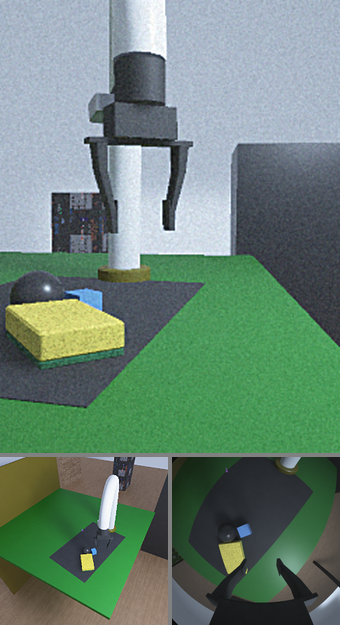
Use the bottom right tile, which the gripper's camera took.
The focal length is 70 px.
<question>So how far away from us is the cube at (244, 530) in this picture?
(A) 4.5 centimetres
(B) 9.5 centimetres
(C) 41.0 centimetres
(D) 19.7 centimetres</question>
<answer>D</answer>
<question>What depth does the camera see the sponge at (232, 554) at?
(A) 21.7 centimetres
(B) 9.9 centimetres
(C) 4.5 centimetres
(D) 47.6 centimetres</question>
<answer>A</answer>
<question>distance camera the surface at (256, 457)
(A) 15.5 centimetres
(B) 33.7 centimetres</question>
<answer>A</answer>
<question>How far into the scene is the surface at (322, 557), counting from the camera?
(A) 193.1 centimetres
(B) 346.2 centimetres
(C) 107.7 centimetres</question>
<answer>C</answer>
